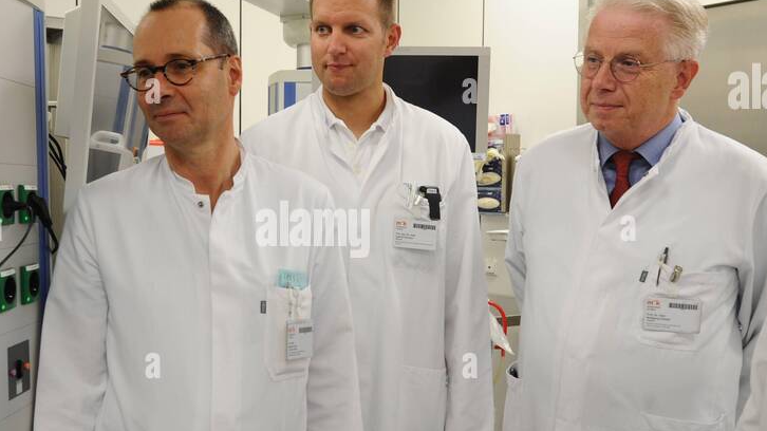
**How far back from the lens is the round eyeglasses near (169,71)? A rough figure will do.**
Roughly 1.4m.

**How far back from the lens is the second wall-mounted monitor near (96,92)? A rough figure will do.**
Roughly 1.6m.

**How far back from the lens is the surface at (426,239)? A rough figure will do.**
Roughly 1.7m.

**How far back from the lens is the blond man in white coat near (390,306)? A rough figure will do.**
Roughly 1.7m.

